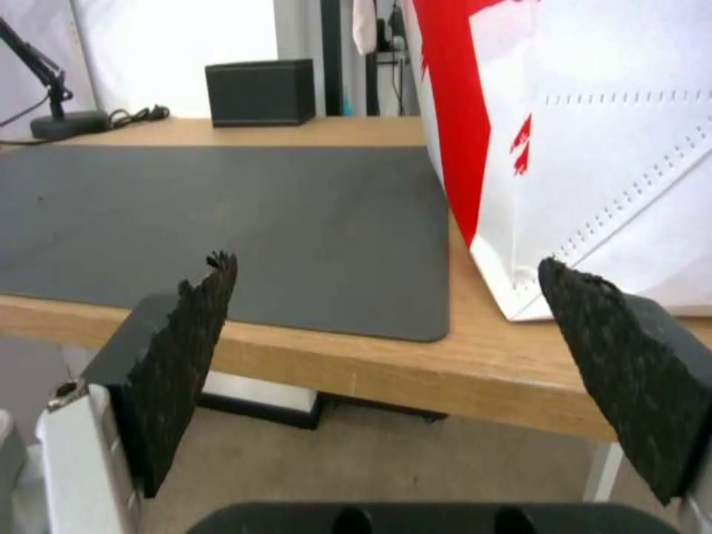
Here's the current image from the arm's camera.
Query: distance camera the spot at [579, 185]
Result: Roughly 183 millimetres.
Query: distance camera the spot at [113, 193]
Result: Roughly 433 millimetres.
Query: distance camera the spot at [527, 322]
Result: Roughly 205 millimetres.
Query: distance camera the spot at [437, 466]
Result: Roughly 1128 millimetres.
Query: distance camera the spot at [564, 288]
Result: Roughly 110 millimetres.
